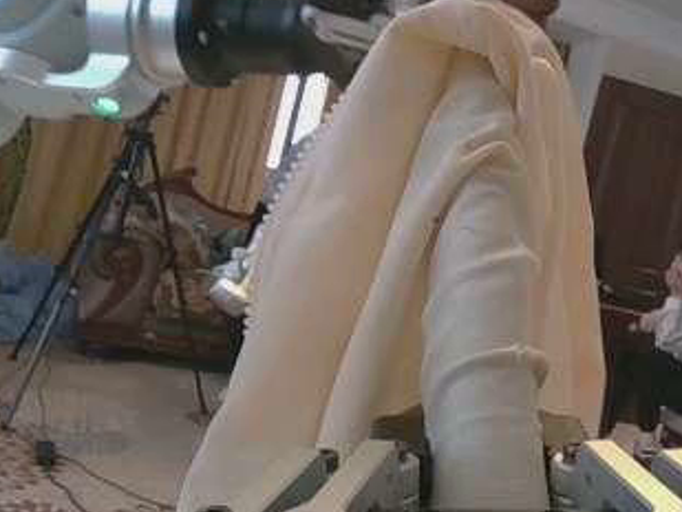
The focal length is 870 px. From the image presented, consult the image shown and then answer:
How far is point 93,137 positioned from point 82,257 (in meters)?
1.217

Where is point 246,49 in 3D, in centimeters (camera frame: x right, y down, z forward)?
(-5.0, -11.2, 47.3)

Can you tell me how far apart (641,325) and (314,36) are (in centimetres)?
349.2

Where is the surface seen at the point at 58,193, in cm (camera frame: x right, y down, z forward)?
(-138.4, -31.4, 441.6)

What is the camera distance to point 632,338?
145.59 inches

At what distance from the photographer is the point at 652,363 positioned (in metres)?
3.786

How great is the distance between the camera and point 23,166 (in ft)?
14.276

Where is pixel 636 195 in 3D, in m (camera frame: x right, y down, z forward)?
(1.724, -0.353, 4.869)

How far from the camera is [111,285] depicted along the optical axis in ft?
12.007

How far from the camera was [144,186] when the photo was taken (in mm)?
3678

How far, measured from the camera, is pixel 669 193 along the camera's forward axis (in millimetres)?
4913

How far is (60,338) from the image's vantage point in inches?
144.31

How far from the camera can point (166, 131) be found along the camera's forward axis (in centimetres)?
454.5

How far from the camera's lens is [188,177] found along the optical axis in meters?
4.304
